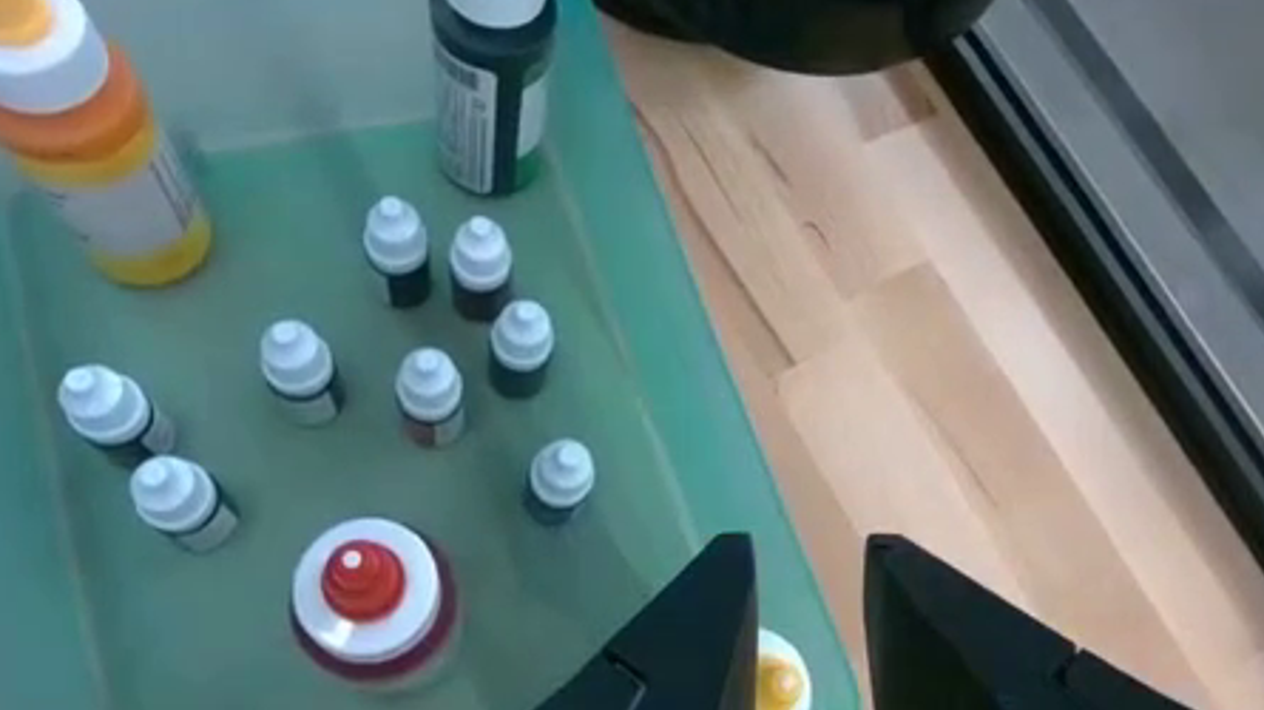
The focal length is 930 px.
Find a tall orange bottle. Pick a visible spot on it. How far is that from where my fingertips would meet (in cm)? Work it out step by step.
Where the fingertips would meet: at (831, 587), depth ≈ 10.9 cm
Tall orange bottle: at (52, 89), depth ≈ 20.2 cm
Forward = object depth - fingertip depth = 20.2 - 10.9 = 9.3 cm
Right of the fingertips ≈ -16.2 cm
Down from the fingertips ≈ -9.3 cm
Total distance = √(forward² + right² + down²) = √(9.3² + (-16.2)² + (-9.3)²) = 20.9 cm
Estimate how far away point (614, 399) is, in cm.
30.8
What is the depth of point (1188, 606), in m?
0.342
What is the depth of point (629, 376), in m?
0.312
